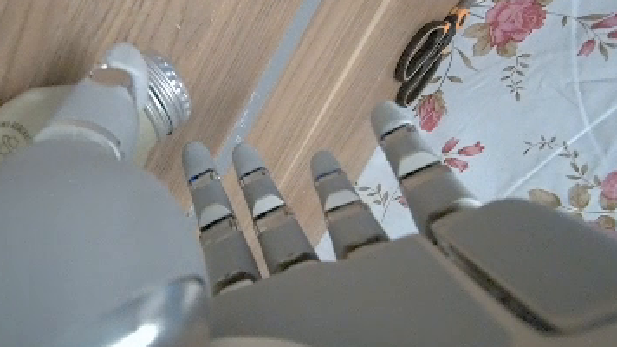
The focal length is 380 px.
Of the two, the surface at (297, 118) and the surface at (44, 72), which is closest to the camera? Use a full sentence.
Between the surface at (297, 118) and the surface at (44, 72), the lens is nearest to the surface at (44, 72).
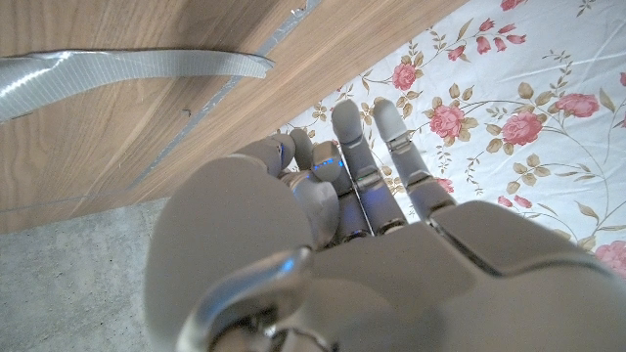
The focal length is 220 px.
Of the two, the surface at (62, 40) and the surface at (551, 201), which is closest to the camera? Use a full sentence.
Between the surface at (62, 40) and the surface at (551, 201), the lens is nearest to the surface at (62, 40).
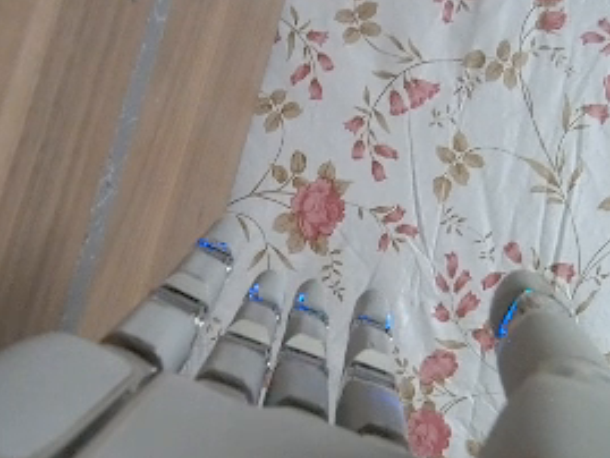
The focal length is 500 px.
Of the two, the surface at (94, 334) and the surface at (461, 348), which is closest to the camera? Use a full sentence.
Between the surface at (94, 334) and the surface at (461, 348), the lens is nearest to the surface at (94, 334).
